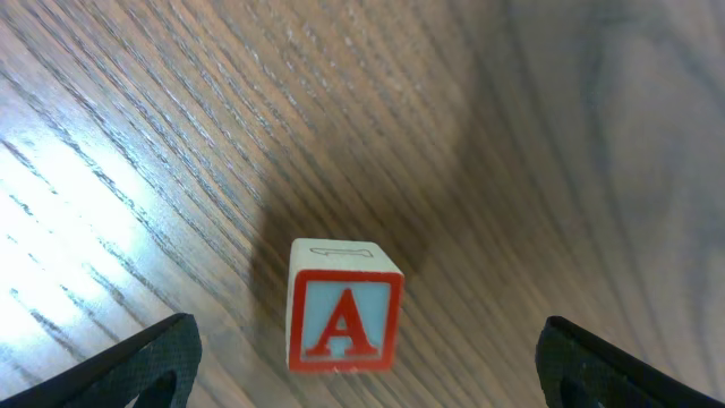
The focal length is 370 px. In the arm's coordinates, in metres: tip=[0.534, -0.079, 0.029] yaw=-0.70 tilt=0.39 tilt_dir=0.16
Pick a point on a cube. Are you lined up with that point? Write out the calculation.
Cube: at (346, 278)
Going straight down, the gripper lands at: (357, 325)
Offset right in the image ≈ -0.004 m
Offset up in the image ≈ 0.014 m
Image right, in the arm's axes = (cos(yaw), sin(yaw)) = (cos(-0.70), sin(-0.70)) = (0.765, -0.644)
Image up, in the arm's axes = (-sin(yaw), cos(yaw)) = (0.644, 0.765)
Move = offset right * image right + offset up * image up = -0.004 * (0.765, -0.644) + 0.014 * (0.644, 0.765) = (0.006, 0.013) m
Target = tip + move = (0.534, -0.079) + (0.006, 0.013) = (0.540, -0.066) m
Distance to move = sqrt(0.006^2 + 0.013^2) = 0.014 m
Lined up (within 0.02 m)? 0.014 < 0.02, so yes
